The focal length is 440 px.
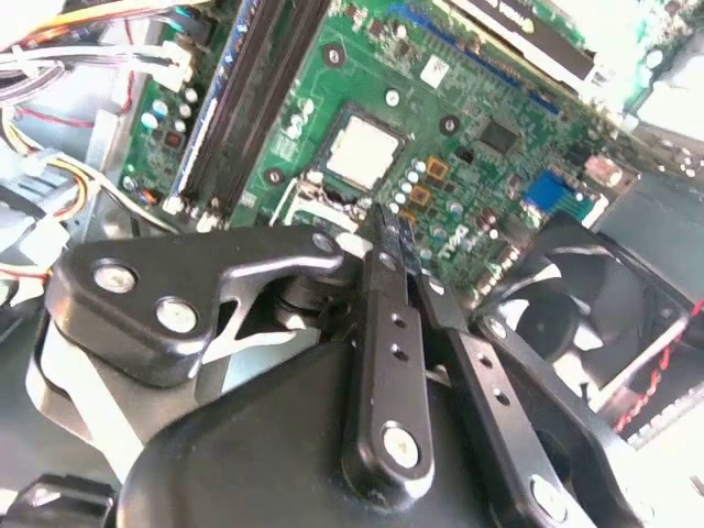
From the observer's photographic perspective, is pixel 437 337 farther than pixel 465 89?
No

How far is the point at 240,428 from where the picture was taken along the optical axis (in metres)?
0.061

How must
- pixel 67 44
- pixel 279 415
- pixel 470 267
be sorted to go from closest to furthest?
pixel 279 415, pixel 67 44, pixel 470 267

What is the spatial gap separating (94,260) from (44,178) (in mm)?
201

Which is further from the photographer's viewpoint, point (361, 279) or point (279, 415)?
point (361, 279)

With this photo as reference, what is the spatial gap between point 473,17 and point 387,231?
0.087m

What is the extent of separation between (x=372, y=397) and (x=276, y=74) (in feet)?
0.669

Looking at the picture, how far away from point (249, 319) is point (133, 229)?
20.6cm

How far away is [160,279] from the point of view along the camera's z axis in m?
0.077

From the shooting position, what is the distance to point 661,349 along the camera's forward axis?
15.0 centimetres

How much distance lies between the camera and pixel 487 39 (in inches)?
6.41

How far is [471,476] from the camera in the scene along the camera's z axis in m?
0.073

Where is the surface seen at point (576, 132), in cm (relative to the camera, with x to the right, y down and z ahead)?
(13.4, -7.6, 25.6)

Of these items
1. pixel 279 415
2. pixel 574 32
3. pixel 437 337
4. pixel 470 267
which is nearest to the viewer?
pixel 279 415

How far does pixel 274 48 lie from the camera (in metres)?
0.224

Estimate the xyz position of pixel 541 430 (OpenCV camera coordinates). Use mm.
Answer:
(45, 40, 102)

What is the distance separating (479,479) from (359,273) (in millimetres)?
60

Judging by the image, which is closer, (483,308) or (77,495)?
(77,495)

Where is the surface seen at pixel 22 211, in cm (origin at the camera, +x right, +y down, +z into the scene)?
(-14.7, -2.2, 19.3)

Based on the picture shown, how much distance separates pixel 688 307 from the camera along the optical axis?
0.146m

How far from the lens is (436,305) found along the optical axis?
11.7cm

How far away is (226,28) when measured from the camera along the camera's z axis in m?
0.215

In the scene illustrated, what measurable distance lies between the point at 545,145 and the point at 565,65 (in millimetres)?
94
